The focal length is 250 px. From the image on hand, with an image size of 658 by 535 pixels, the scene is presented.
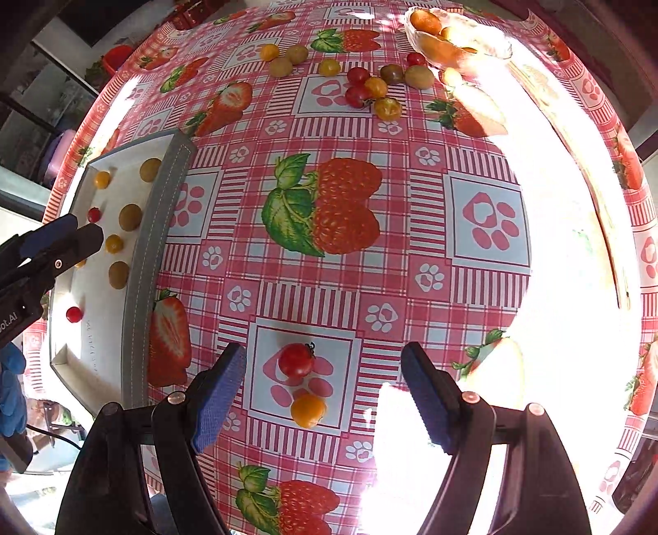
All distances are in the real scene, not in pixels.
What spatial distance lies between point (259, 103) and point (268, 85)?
3.1 centimetres

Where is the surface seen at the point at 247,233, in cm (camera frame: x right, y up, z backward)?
(-5.5, 3.5, -17.9)

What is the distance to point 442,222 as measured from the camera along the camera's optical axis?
0.156 metres

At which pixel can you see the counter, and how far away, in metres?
(411, 230), 0.159 metres

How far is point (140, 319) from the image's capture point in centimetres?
16.8

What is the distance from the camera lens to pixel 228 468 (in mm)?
154

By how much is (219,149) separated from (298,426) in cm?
24.1

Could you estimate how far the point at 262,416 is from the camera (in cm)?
15.7

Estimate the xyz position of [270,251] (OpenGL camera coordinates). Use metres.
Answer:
(-0.036, 0.021, -0.173)

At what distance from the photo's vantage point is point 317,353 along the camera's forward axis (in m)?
0.158

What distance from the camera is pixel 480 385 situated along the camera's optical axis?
0.442 ft

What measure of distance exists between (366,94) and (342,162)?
2.71 inches

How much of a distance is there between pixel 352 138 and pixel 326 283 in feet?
0.385

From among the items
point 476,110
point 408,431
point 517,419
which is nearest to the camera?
point 517,419

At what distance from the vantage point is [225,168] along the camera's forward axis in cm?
19.4

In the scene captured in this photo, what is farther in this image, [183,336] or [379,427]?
[183,336]

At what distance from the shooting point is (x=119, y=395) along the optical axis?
0.583 ft
